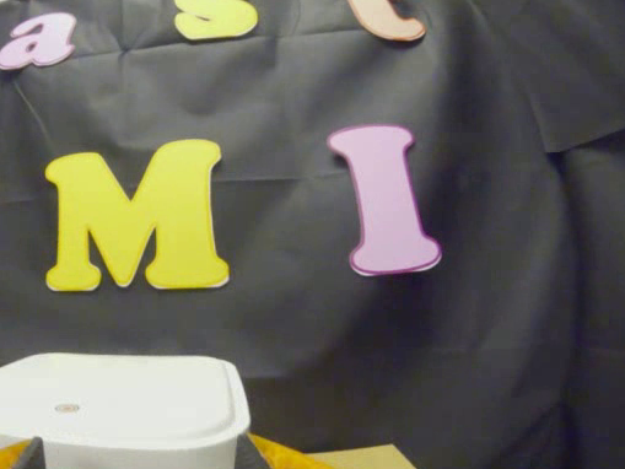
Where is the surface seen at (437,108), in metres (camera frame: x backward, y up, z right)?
(-0.736, 0.281, 0.280)

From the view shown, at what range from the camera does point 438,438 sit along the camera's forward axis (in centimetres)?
65.2

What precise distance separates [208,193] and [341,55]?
0.452m

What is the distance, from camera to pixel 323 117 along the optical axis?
2.436ft

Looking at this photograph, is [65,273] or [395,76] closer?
[65,273]

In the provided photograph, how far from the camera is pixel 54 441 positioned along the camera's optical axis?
13.0 centimetres

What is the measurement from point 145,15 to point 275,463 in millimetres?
1032

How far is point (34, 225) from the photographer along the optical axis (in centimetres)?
63.3

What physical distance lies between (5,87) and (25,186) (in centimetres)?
34.2

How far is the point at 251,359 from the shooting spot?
63.6cm

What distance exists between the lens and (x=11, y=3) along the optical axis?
748mm

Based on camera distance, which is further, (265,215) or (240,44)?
(240,44)

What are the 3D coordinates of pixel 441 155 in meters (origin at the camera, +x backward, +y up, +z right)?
(-0.720, 0.170, 0.263)

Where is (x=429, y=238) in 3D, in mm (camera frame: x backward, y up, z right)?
(-683, -3, 214)

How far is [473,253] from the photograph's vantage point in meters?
0.699

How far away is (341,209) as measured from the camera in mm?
695

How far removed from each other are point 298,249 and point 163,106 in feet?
1.391

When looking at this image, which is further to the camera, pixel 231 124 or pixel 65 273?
pixel 231 124

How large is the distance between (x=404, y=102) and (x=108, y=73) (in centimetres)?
63.5

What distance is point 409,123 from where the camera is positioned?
73.0 cm

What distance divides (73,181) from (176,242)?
26.2 centimetres
